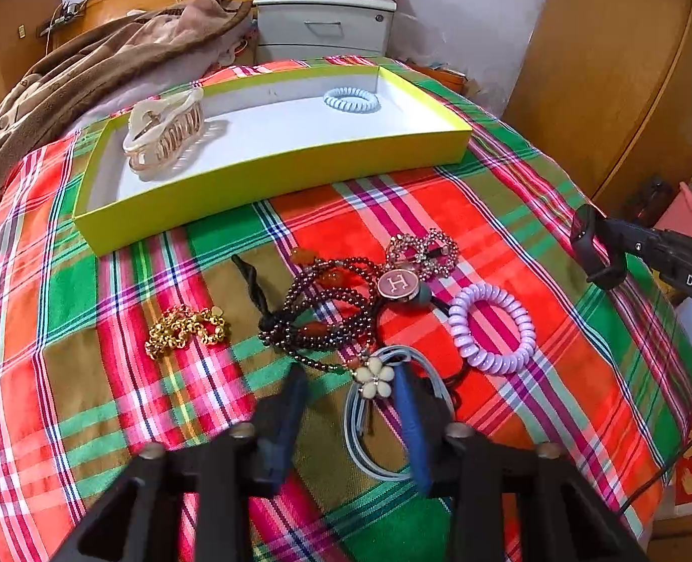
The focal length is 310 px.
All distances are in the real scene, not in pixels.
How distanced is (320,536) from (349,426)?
48 millimetres

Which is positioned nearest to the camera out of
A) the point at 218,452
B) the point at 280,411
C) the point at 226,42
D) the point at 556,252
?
the point at 218,452

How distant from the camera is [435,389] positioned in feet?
0.386

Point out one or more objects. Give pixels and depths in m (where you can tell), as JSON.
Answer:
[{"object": "grey-blue cord hair tie", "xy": [379, 428]}, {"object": "yellow tray", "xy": [274, 172], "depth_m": 0.170}, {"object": "dark bead strands", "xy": [324, 313]}, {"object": "plaid cloth", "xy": [103, 398], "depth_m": 0.104}]

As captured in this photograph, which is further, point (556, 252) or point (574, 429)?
point (556, 252)

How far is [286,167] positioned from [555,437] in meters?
0.209

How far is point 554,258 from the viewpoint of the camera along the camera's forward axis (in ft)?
0.611

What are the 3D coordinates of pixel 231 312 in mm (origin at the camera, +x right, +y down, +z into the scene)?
(-55, 15, 139)

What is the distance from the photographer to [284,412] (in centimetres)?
8.6

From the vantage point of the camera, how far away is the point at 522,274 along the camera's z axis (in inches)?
6.83

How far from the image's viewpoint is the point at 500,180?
0.226 meters

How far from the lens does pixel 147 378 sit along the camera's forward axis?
0.116 m

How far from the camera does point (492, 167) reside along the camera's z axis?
23.5 centimetres

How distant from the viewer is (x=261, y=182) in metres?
0.171

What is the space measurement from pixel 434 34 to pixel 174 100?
1156 millimetres

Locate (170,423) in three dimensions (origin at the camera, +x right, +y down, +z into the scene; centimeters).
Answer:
(-7.6, 6.0, 10.6)

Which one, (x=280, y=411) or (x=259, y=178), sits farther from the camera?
(x=259, y=178)

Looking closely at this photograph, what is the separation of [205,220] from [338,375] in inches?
4.67
